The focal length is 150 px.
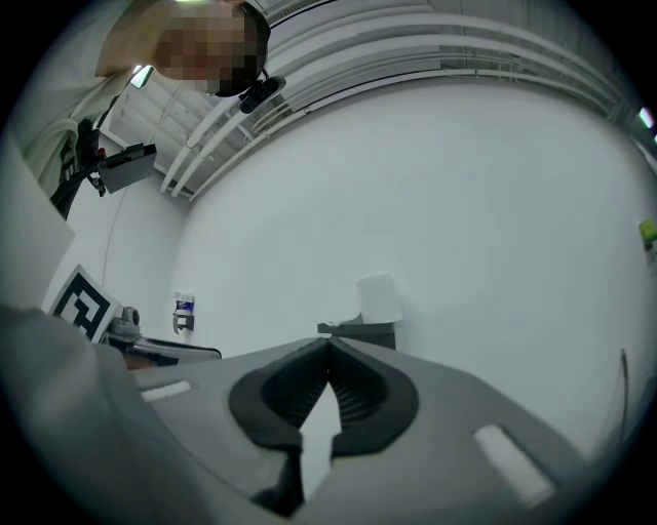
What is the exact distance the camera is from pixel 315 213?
0.61m

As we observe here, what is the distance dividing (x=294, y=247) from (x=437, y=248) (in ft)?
1.61

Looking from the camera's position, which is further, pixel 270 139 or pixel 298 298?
pixel 270 139

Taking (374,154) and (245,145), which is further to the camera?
(245,145)

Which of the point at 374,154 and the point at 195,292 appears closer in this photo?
the point at 374,154

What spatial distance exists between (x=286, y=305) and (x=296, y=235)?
276 millimetres

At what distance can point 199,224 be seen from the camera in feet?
4.37

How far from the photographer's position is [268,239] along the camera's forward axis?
0.69 metres

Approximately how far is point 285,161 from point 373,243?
868mm

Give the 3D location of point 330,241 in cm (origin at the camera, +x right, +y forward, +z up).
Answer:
(0.1, 53.6, 6.7)

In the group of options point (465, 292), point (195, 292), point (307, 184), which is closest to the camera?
point (465, 292)

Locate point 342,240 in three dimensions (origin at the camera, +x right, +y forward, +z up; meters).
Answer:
(0.043, 0.516, 0.069)

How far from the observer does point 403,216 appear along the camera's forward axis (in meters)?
0.45

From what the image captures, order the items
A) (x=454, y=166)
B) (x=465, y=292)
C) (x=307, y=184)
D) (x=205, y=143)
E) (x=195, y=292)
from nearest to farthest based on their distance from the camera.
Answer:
(x=465, y=292)
(x=454, y=166)
(x=307, y=184)
(x=195, y=292)
(x=205, y=143)

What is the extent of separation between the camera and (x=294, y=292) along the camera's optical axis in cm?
52.7

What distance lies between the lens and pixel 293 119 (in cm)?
105.9

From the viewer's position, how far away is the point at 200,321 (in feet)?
2.46

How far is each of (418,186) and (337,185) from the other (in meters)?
0.32

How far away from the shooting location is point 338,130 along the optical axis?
80.2 centimetres

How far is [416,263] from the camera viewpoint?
0.39 m

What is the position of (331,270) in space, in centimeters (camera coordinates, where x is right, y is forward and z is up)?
(0.5, 49.6, -3.0)

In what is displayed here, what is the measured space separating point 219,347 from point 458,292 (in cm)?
97.7

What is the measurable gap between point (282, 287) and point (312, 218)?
0.29 m
